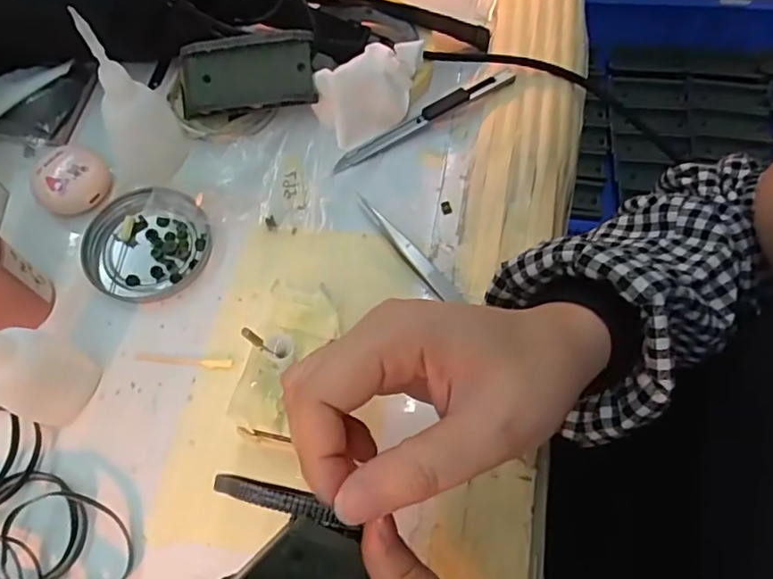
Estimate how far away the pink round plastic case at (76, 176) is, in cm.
37.3
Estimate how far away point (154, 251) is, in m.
0.357
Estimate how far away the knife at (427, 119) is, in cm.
38.3
